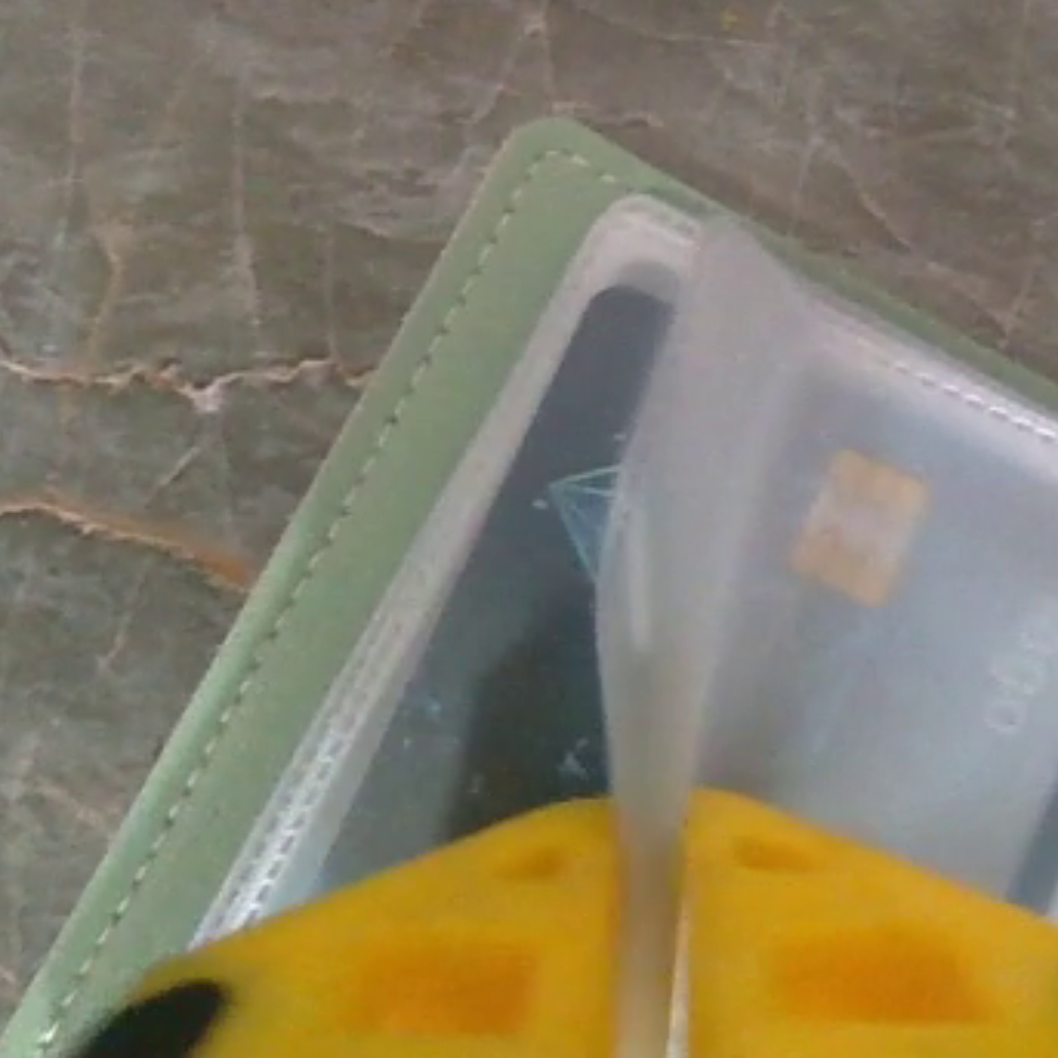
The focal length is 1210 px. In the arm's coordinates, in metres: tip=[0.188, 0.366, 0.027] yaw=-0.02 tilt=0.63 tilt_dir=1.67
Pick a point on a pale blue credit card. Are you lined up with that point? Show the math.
Pale blue credit card: pixel (979, 599)
Spot straight below the gripper: (667, 825)
Gap right in the picture ≈ 0.028 m
Gap up in the picture ≈ 0.020 m
Picture right, in the arm's axes = (cos(yaw), sin(yaw)) = (cos(-0.02), sin(-0.02)) = (1.000, -0.020)
Picture up, in the arm's axes = (-sin(yaw), cos(yaw)) = (0.020, 1.000)
Move = gap right · picture right + gap up · picture up = 0.028 · (1.000, -0.020) + 0.020 · (0.020, 1.000) = (0.028, 0.019) m
Target = tip + move = (0.188, 0.366) + (0.028, 0.019) = (0.216, 0.385) m
Distance to move = √(0.028² + 0.019²) = 0.034 m
Lined up (within 0.02 m)? 0.034 ≥ 0.02, so no
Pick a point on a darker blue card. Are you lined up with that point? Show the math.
Darker blue card: pixel (550, 630)
Spot straight below the gripper: (667, 825)
Gap right in the picture ≈ -0.010 m
Gap up in the picture ≈ 0.017 m
Picture right, in the arm's axes = (cos(yaw), sin(yaw)) = (cos(-0.02), sin(-0.02)) = (1.000, -0.020)
Picture up, in the arm's axes = (-sin(yaw), cos(yaw)) = (0.020, 1.000)
Move = gap right · picture right + gap up · picture up = -0.010 · (1.000, -0.020) + 0.017 · (0.020, 1.000) = (-0.010, 0.017) m
Target = tip + move = (0.188, 0.366) + (-0.010, 0.017) = (0.178, 0.383) m
Distance to move = √((-0.010)² + 0.017²) = 0.01972 m
Lined up (within 0.02 m)? 0.01972 < 0.02, so yes
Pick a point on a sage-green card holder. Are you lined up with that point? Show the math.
Sage-green card holder: pixel (399, 479)
Spot straight below the gripper: (667, 825)
Gap right in the picture ≈ -0.025 m
Gap up in the picture ≈ 0.031 m
Picture right, in the arm's axes = (cos(yaw), sin(yaw)) = (cos(-0.02), sin(-0.02)) = (1.000, -0.020)
Picture up, in the arm's axes = (-sin(yaw), cos(yaw)) = (0.020, 1.000)
Move = gap right · picture right + gap up · picture up = -0.025 · (1.000, -0.020) + 0.031 · (0.020, 1.000) = (-0.024, 0.032) m
Target = tip + move = (0.188, 0.366) + (-0.024, 0.032) = (0.164, 0.398) m
Distance to move = √((-0.024)² + 0.032²) = 0.040 m
Lined up (within 0.02 m)? 0.040 ≥ 0.02, so no
